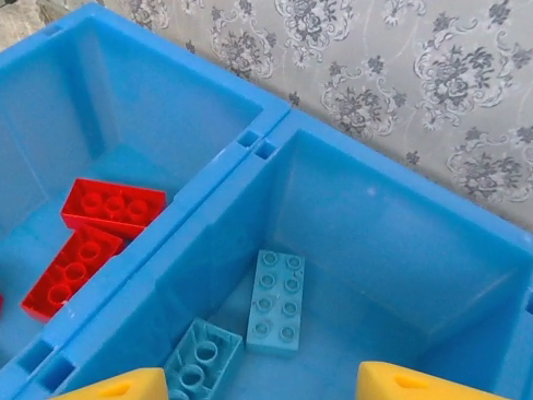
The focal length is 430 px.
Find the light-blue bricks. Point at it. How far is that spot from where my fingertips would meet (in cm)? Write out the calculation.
Where the fingertips would meet: at (261, 385), depth ~ 9.3 cm
Light-blue bricks: at (275, 300), depth ~ 27.0 cm
Forward = object depth - fingertip depth = 27.0 - 9.3 = 17.7 cm
Right of the fingertips ~ 1.1 cm
Down from the fingertips ~ 1.3 cm
Straight-line distance = sqrt(forward**2 + right**2 + down**2) = sqrt(17.7**2 + 1.1**2 + 1.3**2) = 17.8 cm
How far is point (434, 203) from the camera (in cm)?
21.0
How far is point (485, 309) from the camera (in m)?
0.221
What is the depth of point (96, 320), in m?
0.161
